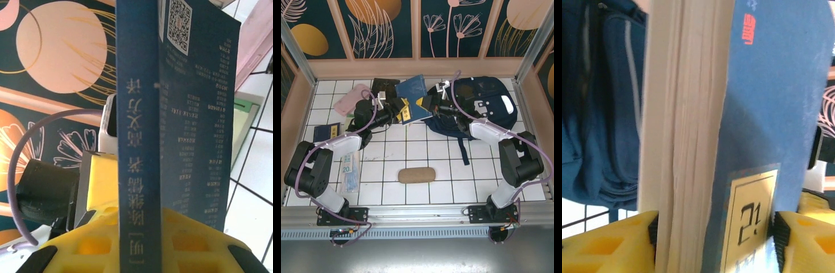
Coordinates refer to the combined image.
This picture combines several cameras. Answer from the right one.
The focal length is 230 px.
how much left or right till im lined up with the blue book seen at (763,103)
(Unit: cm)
right 1.5 centimetres

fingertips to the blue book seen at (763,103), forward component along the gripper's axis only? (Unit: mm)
8 millimetres

